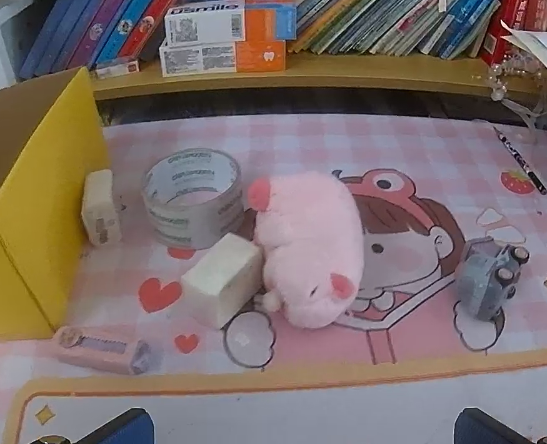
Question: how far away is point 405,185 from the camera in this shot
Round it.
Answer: 43 centimetres or so.

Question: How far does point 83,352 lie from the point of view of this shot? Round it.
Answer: It's 29 centimetres away.

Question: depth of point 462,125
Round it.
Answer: Approximately 52 centimetres.

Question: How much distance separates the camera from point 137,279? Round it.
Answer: Somewhere near 35 centimetres.

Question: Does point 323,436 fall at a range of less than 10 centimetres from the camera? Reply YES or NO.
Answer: NO

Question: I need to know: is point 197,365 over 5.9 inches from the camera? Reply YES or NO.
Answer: YES

